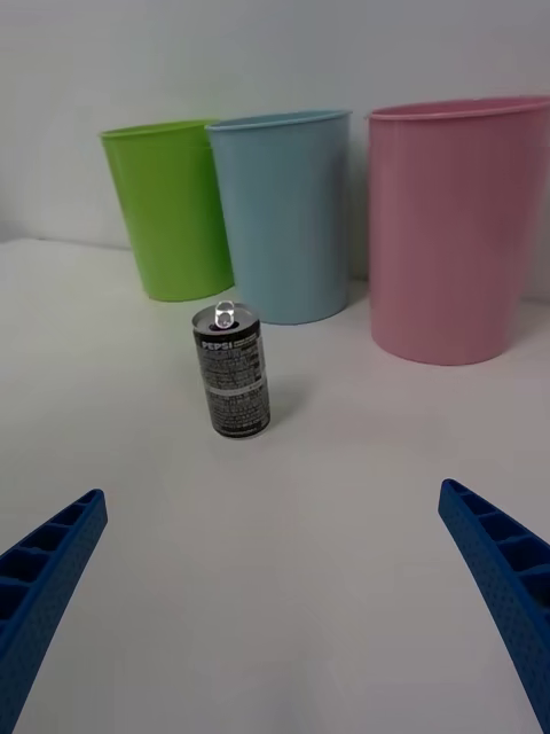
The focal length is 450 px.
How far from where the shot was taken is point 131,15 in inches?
24.97

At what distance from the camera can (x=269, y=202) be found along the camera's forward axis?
47.9cm

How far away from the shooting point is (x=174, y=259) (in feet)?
2.03

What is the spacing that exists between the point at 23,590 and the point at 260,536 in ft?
0.70

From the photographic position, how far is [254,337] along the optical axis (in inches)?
13.44

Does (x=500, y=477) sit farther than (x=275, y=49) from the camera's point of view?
No

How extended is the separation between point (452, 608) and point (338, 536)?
2.98 inches

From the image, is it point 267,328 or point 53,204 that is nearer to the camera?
point 267,328

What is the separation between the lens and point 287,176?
46.2 centimetres

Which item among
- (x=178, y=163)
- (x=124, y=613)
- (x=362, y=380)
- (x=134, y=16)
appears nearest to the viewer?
(x=124, y=613)

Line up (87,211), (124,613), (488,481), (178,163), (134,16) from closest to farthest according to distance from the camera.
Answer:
(124,613)
(488,481)
(178,163)
(134,16)
(87,211)

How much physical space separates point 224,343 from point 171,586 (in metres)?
0.16

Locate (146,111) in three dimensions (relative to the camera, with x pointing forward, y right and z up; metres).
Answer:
(0.703, -0.196, 0.408)

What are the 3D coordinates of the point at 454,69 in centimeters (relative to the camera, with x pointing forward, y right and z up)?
(47.5, 19.6, 32.1)

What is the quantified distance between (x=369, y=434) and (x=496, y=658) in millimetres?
178

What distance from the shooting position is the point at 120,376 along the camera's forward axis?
0.49 metres

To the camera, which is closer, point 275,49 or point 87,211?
point 275,49

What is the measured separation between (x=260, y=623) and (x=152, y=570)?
7.8 cm

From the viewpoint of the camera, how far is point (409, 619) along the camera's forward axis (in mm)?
240

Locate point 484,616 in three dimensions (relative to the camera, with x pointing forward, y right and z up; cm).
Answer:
(23.8, 11.4, -13.1)

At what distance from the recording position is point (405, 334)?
44.8 centimetres

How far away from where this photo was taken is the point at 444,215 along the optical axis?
373 mm

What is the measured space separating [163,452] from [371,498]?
173mm
